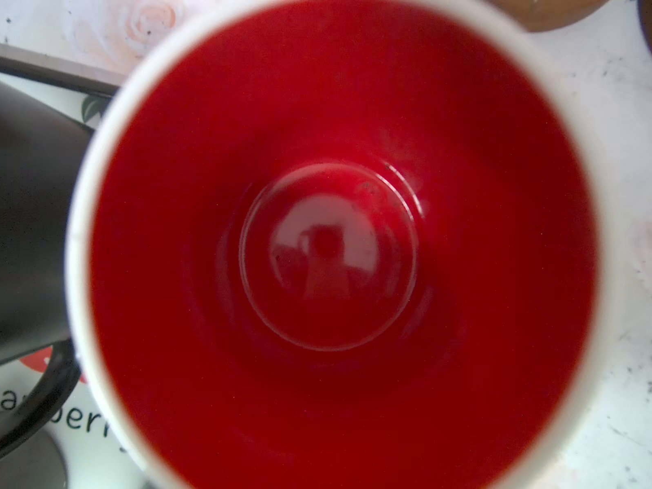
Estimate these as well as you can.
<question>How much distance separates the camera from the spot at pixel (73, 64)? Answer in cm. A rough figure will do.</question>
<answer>14 centimeters.</answer>
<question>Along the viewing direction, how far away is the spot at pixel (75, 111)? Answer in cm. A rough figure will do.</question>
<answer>13 centimeters.</answer>
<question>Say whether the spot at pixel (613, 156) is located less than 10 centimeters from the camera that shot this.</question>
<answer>No.</answer>
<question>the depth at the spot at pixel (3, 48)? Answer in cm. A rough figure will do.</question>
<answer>14 centimeters.</answer>
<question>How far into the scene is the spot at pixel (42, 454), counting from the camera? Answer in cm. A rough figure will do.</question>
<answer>13 centimeters.</answer>
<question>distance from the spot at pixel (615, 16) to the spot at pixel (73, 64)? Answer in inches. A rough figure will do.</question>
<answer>11 inches.</answer>
